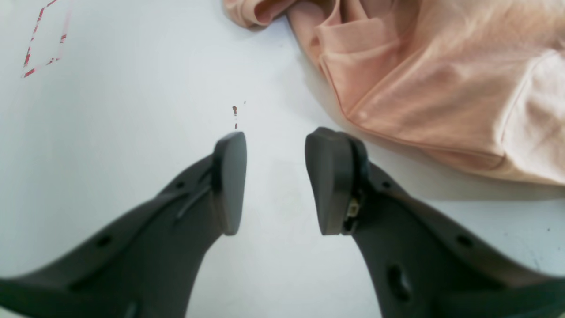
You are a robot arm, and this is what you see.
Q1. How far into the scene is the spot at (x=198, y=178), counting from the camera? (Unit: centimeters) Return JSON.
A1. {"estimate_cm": 8.5}

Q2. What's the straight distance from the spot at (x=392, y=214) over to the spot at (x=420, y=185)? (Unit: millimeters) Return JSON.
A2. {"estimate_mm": 105}

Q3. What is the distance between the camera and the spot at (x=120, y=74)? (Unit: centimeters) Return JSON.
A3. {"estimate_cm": 27.5}

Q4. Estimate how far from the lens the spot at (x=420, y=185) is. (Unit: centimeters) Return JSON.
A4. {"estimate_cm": 16.2}

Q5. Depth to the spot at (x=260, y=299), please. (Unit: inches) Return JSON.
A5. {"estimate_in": 6.5}

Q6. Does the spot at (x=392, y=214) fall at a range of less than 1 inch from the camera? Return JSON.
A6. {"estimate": false}

